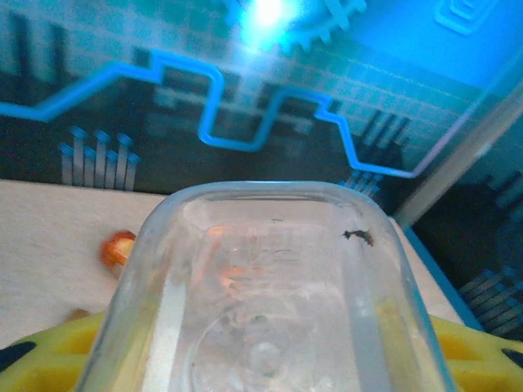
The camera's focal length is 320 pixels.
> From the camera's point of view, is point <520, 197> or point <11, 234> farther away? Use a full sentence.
In this photo, of point <11, 234> and point <520, 197>, the more distant one is point <520, 197>.
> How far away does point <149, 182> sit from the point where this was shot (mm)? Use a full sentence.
Relative to the camera, point <149, 182> sits at a depth of 652mm.
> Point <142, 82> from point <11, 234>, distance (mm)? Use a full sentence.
From point <142, 82> to point <11, 234> it is 318mm.
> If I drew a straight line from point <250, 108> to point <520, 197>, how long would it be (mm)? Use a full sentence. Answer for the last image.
The direct distance between point <250, 108> and point <520, 197> works out to 631mm.
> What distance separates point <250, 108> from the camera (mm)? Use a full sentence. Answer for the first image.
The depth of point <250, 108> is 593mm.
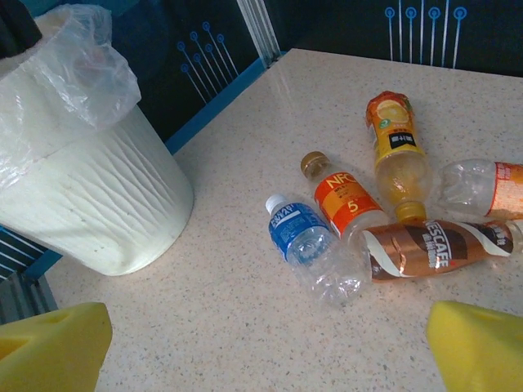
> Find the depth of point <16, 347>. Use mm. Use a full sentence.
Seen from the camera, point <16, 347> lies at a depth of 69mm.
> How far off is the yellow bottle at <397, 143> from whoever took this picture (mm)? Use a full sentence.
The scene depth at the yellow bottle at <397, 143> is 383mm.
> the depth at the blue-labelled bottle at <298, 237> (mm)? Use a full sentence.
Seen from the camera, the blue-labelled bottle at <298, 237> lies at a depth of 352mm.
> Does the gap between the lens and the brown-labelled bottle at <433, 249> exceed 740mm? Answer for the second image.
no
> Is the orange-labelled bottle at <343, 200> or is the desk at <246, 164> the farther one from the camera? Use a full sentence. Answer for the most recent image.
Seen from the camera, of the orange-labelled bottle at <343, 200> and the desk at <246, 164> the further one is the desk.
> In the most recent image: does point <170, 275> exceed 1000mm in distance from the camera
no
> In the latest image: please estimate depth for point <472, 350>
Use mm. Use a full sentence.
The camera sees point <472, 350> at a depth of 75mm.
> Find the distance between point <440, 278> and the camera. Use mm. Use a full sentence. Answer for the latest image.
The distance from the camera to point <440, 278> comes out to 333mm.
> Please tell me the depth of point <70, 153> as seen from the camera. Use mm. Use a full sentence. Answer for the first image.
The distance from the camera to point <70, 153> is 563mm.
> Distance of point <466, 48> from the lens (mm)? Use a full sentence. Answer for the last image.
Relative to the camera, point <466, 48> sits at a depth of 484mm.
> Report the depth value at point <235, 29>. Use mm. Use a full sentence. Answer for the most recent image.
The scene depth at point <235, 29> is 725mm.
